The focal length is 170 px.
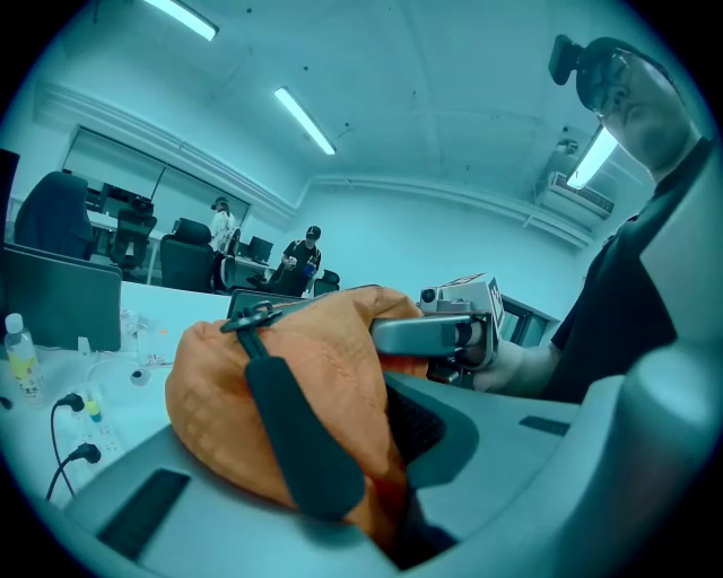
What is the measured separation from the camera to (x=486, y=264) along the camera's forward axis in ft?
6.64

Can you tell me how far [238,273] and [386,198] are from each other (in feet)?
9.25

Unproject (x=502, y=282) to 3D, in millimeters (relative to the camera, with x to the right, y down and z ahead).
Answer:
(1884, -85, 1924)

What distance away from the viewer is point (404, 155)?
2.16 metres

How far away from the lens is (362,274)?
8.592 ft

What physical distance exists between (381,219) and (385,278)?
3.187 ft

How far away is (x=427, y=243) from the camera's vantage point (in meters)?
2.33

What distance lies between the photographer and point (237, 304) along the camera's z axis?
546mm

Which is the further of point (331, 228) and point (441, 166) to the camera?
point (331, 228)

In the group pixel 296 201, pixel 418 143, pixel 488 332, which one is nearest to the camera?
pixel 488 332

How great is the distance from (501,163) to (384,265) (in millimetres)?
2203

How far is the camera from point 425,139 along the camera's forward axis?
1.79m

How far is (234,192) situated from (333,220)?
193.7cm

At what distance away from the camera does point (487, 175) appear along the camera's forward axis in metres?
1.83

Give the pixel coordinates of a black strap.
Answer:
[296, 435]

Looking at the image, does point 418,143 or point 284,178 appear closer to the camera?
point 418,143

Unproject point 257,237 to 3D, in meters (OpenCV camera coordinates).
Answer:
(-2.034, -1.000, 2.935)

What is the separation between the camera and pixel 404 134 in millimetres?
1839
